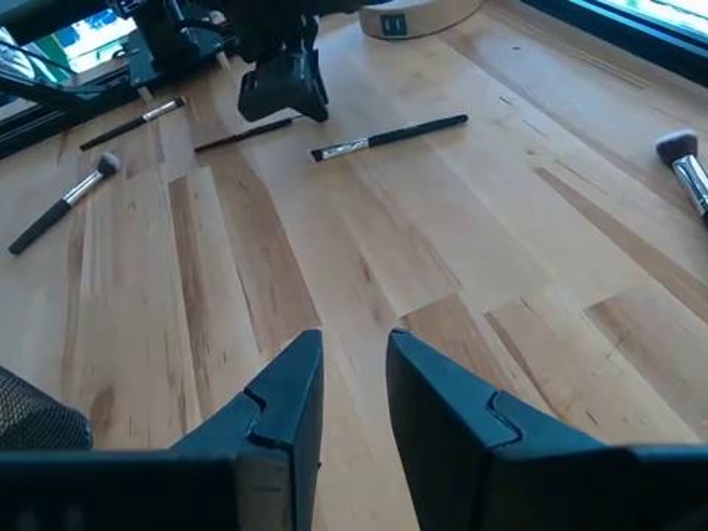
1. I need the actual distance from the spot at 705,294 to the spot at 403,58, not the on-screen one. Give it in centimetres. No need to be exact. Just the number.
35
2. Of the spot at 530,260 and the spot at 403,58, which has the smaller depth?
spot at 530,260
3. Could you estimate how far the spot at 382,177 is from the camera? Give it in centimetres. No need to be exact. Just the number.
38
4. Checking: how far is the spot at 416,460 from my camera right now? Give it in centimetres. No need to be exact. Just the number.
9
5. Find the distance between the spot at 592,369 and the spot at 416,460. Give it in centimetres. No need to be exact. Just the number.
19
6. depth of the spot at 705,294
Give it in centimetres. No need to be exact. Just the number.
26
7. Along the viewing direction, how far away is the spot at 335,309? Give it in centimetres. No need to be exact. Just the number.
31
